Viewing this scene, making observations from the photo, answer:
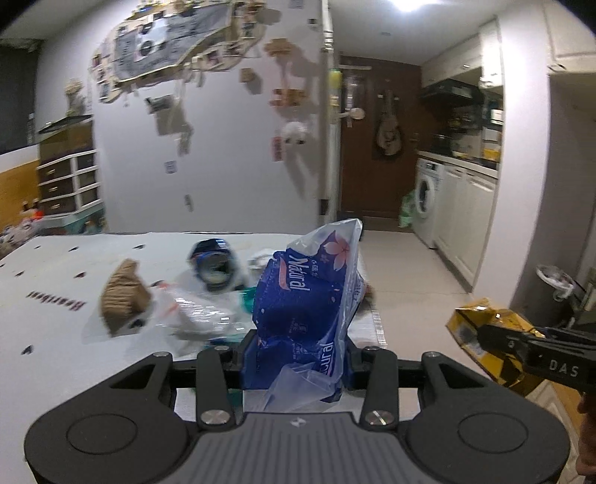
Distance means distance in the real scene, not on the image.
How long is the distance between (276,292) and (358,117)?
3.135 meters

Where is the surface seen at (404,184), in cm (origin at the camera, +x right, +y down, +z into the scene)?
(126.3, -103.0, 299.3)

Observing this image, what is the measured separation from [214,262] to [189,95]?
37.42 inches

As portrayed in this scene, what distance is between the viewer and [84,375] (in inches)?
10.13

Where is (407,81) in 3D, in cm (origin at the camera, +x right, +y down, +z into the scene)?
(125.2, -217.3, 243.8)

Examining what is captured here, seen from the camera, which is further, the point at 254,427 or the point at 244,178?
the point at 244,178

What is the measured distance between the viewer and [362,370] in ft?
0.325

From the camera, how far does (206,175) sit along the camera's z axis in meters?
1.112

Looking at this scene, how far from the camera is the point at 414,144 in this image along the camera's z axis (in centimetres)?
276.7

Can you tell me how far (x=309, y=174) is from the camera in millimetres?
1081

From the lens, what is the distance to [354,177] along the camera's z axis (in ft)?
9.875

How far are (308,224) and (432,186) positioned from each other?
1758 millimetres

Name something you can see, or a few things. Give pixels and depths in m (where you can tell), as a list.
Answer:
- crumpled blue plastic tissue wrapper [302, 298]: 0.145 m
- blue can [214, 263]: 0.435 m
- brown paper wad [125, 294]: 0.350 m
- white table [56, 335]
- lined waste bin [555, 283]

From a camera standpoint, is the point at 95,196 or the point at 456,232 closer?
the point at 95,196

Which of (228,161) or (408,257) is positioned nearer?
(228,161)

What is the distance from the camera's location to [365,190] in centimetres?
307.5

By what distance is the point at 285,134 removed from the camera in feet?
3.159

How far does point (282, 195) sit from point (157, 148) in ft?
2.069
